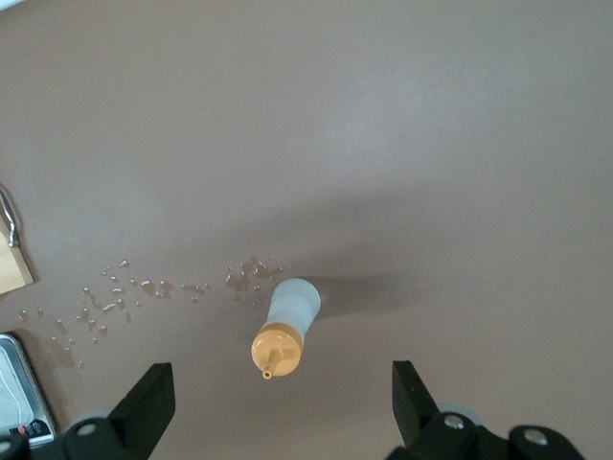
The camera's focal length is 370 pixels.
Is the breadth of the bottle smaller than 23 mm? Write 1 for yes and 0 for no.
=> 0
